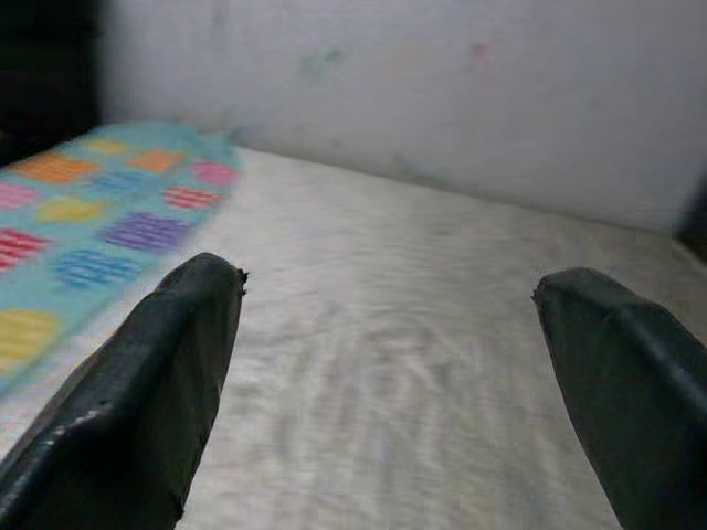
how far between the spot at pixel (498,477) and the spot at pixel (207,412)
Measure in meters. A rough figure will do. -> about 0.54 m
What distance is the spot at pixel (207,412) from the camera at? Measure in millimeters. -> about 84 mm
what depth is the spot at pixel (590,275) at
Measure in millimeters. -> about 93 mm
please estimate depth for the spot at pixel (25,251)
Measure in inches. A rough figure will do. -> about 30 in
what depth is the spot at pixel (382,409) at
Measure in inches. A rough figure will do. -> about 23 in
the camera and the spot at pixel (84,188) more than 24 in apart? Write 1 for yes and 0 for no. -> 1
